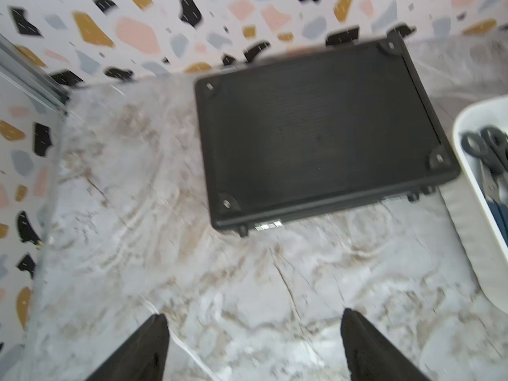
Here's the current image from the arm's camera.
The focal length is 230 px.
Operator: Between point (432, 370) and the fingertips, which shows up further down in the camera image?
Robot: point (432, 370)
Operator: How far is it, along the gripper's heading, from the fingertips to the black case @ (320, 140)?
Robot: 20.7 centimeters
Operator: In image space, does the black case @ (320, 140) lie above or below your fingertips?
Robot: above
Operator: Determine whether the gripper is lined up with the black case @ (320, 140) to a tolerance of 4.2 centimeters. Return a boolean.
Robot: false
